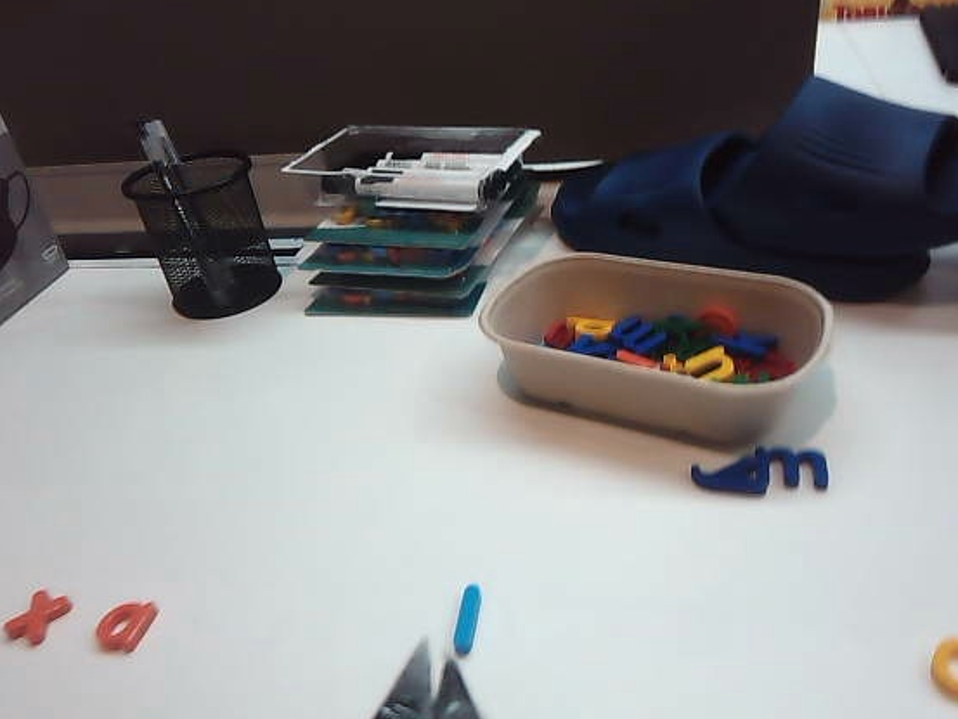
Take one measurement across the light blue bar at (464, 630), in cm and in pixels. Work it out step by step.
Actual span ≈ 3.2 cm
Opposite edges: (459, 658), (475, 585)
Span in the image = √((475 − 459)² + (658 − 585)²) = 75 px
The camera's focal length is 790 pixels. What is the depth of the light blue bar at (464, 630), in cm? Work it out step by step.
Depth = focal length × actual span / span in the image = 790 × 3.2 / 75 = 33.7 cm
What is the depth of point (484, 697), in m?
0.309
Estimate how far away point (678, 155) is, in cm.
56.8
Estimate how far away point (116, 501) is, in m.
0.431
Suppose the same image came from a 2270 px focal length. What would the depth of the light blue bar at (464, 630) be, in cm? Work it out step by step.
Depth = focal length × actual span / span in the image = 2270 × 3.2 / 75 = 96.9 cm
